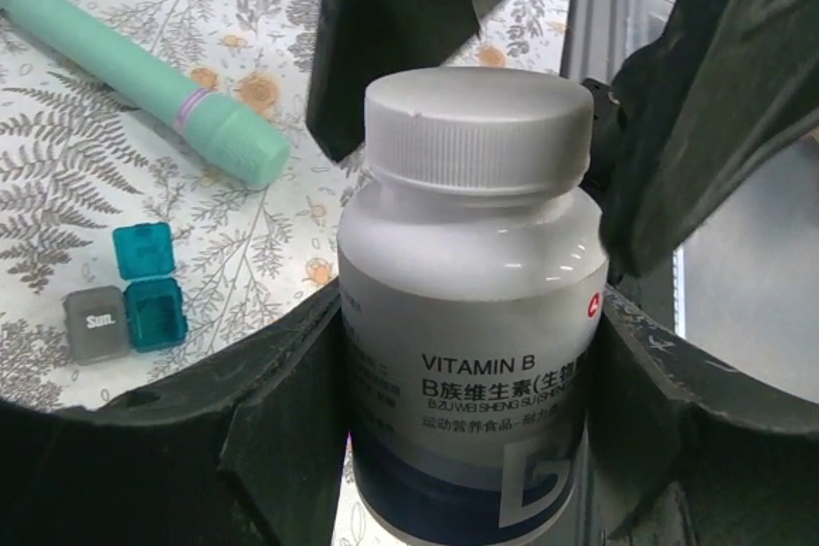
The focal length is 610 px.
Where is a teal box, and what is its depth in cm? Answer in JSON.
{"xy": [149, 292], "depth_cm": 34.5}
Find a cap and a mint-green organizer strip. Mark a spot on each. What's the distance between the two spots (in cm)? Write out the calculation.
Cap: at (478, 126), depth ≈ 8.7 cm
Mint-green organizer strip: at (131, 71), depth ≈ 39.9 cm
Difference in the image plane ≈ 24.2 cm
Depth difference = 39.9 - 8.7 = 31.2 cm
Distance = sqrt(difference in the image plane^2 + depth difference^2) = sqrt(24.2^2 + 31.2^2) = 39.5 cm
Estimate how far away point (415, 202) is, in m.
0.094
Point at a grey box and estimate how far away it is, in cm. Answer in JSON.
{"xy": [95, 322], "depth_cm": 32.7}
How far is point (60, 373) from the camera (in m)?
0.330
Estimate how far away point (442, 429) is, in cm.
10.2
